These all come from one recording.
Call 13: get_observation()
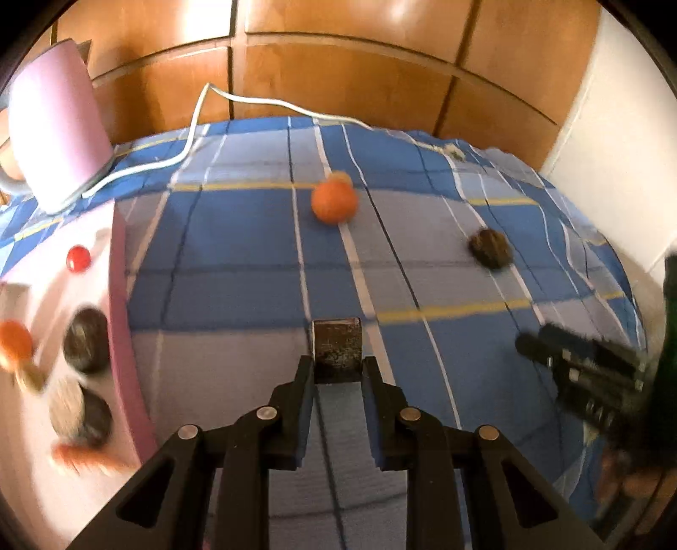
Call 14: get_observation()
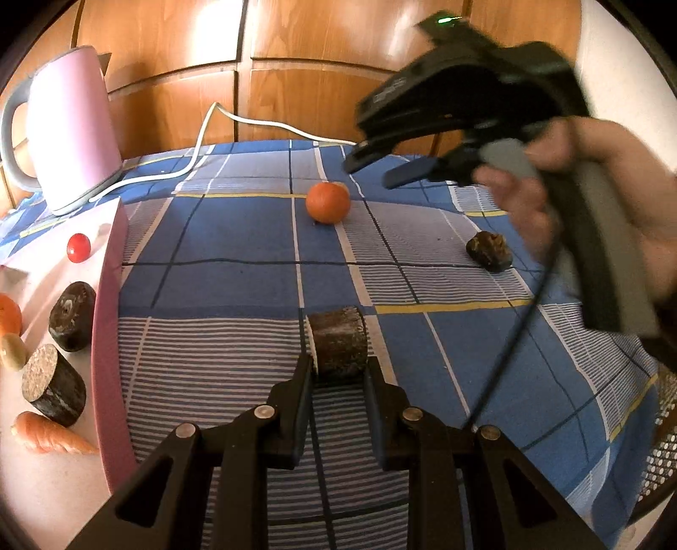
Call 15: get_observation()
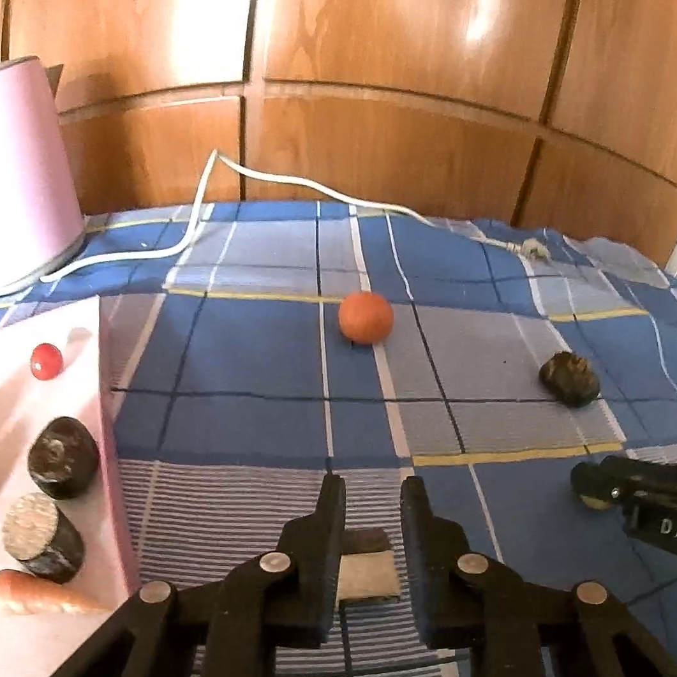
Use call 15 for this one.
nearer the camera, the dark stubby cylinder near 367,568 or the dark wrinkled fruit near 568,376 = the dark stubby cylinder
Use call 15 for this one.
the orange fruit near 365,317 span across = 0.04 meters
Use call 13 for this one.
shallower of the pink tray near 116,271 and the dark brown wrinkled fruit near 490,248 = the pink tray
